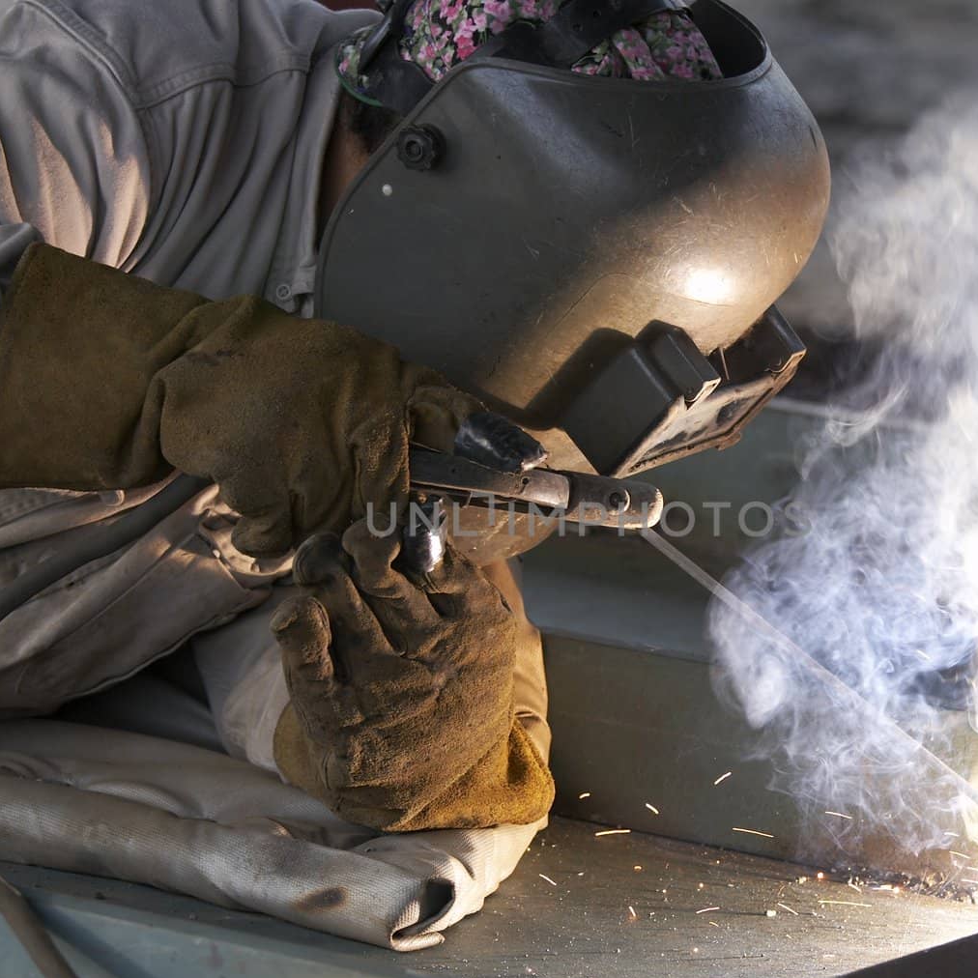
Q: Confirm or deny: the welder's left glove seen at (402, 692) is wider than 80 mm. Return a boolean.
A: true
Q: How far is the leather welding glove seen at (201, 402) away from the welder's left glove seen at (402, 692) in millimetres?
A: 208
